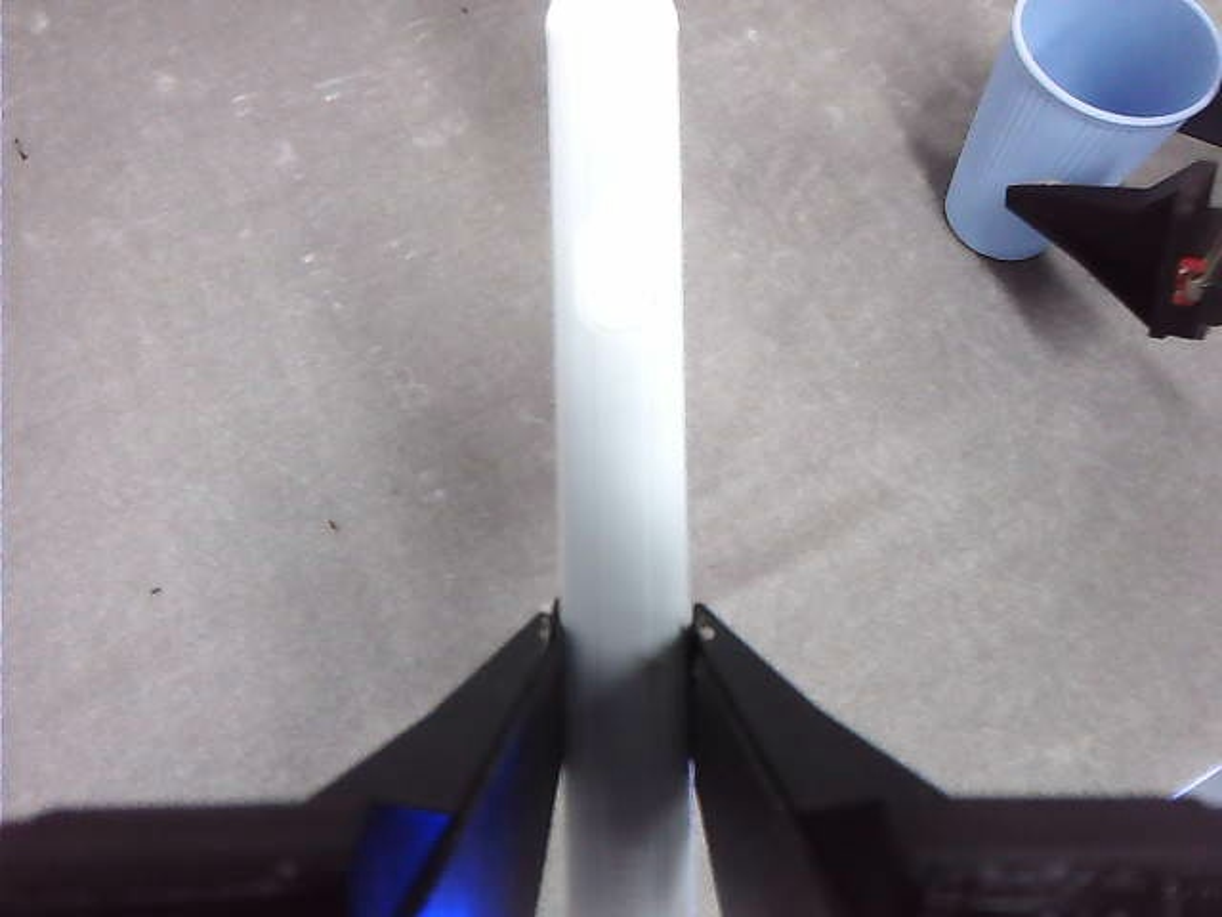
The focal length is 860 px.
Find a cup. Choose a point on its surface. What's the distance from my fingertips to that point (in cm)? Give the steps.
Where the fingertips would meet: at (624, 635), depth ≈ 13.3 cm
Cup: at (1096, 81), depth ≈ 38.7 cm
Ahead = object depth - fingertip depth = 38.7 - 13.3 = 25.4 cm
Right of the fingertips ≈ 21.0 cm
Down from the fingertips ≈ -19.5 cm
Total distance = √(ahead² + right² + down²) = √(25.4² + 21.0² + (-19.5)²) = 38.3 cm
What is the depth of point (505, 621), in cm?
35.4
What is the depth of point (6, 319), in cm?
39.8
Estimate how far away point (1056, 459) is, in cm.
38.8
